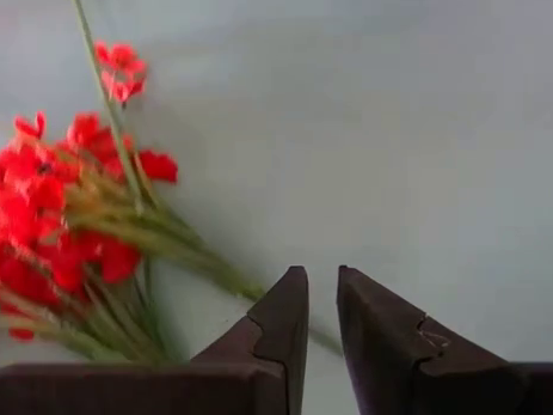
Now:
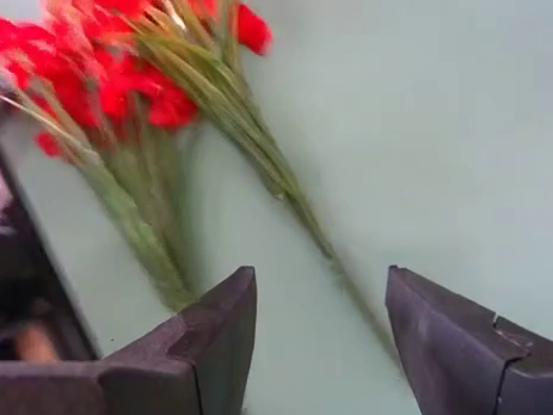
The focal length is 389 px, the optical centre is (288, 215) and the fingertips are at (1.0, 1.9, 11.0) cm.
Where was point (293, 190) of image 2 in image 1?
[249, 287]
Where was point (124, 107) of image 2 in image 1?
[78, 277]
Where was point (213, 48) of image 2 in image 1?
[134, 199]
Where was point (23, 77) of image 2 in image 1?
out of view
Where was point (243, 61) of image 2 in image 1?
[161, 195]
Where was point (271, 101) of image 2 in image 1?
[201, 218]
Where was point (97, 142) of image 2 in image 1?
[66, 316]
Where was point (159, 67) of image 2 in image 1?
[95, 234]
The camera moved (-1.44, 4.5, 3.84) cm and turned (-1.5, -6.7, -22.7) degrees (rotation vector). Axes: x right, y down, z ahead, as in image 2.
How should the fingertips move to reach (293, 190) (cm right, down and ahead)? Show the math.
Same point in image 1: (249, 287)
Lens distortion: small
Without the rotation = (249, 287) rotated by (1.5, 6.7, 22.7) degrees = (271, 265)
Parallax in y = 265 - 190 = 75 px
Pixels from centre = 265 - 215 = 50 px
Depth = (focal length * move down - pixels from centre * move ahead) / parallax = (389 * 4.5 - 50 * 3.84) / 75 = (1750.5 - 192) / 75 = 1558.5 / 75 = 20.8 cm
Right of the camera = (x - centre x) * depth / focal length = (293 - 288) * 20.8 / 389 = 0.3 cm
Down from the camera = (y - centre y) * depth / focal length = (190 - 215) * 20.8 / 389 = -1.3 cm
Offset = (right, down, depth) - fingertips = (0.3, -1.3, 20.8) - (1.0, 1.9, 11.0) = (-0.7, -3.2, 9.8) cm
Between the fingers? no
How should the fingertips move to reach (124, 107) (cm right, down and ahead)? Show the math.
Same point in image 1: (78, 277)
Lens distortion: small
Without the rotation = (78, 277) rotated by (1.5, 6.7, 22.7) degrees = (128, 191)
Parallax in y = 191 - 107 = 84 px
Pixels from centre = 191 - 215 = -24 px
Depth = (focal length * move down - pixels from centre * move ahead) / parallax = (389 * 4.5 - (-24) * 3.84) / 84 = (1750.5 - (-92.16)) / 84 = 1842.66 / 84 = 21.9 cm
Right of the camera = (x - centre x) * depth / focal length = (124 - 288) * 21.9 / 389 = -9.2 cm
Down from the camera = (y - centre y) * depth / focal length = (107 - 215) * 21.9 / 389 = -6.1 cm
Offset = (right, down, depth) - fingertips = (-9.2, -6.1, 21.9) - (1.0, 1.9, 11.0) = (-10.2, -8.0, 10.9) cm
Between the fingers? no
